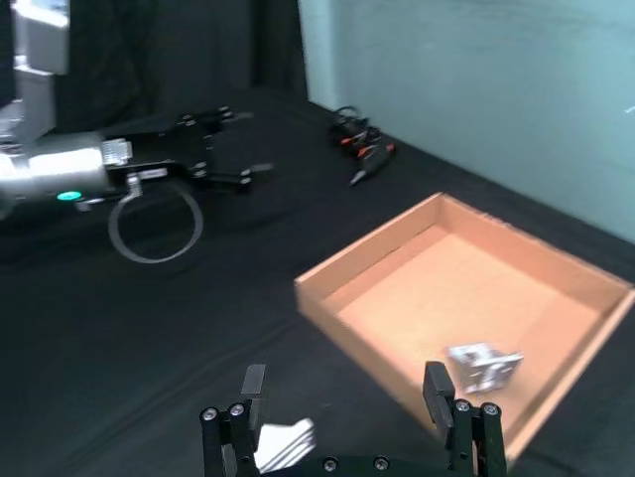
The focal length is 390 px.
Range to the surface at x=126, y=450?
11 in.
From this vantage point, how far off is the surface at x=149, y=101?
33 in.
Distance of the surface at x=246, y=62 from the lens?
35 in.
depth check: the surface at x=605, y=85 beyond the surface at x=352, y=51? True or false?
False.
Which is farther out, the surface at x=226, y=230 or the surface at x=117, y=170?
The surface at x=226, y=230.
